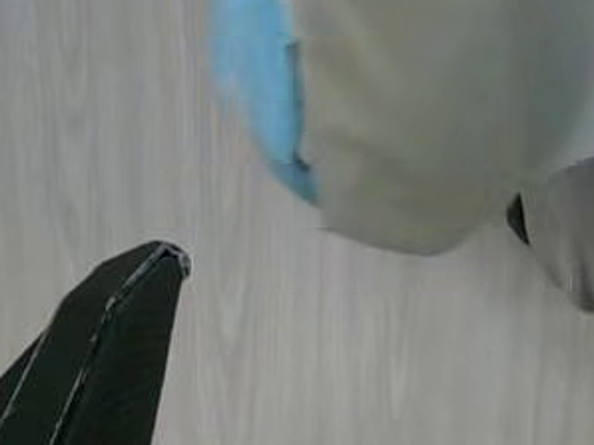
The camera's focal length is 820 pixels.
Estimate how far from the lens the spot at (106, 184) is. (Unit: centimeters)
I'd estimate 70.1cm.
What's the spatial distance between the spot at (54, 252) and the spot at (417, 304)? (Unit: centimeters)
Estimated: 31.8cm.
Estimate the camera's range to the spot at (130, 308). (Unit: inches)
The spot at (130, 308) sits about 3.7in away.
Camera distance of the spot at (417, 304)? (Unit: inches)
Around 27.5in.
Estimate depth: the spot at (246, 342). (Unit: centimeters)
Approximately 73.1cm.
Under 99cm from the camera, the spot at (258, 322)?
Yes.
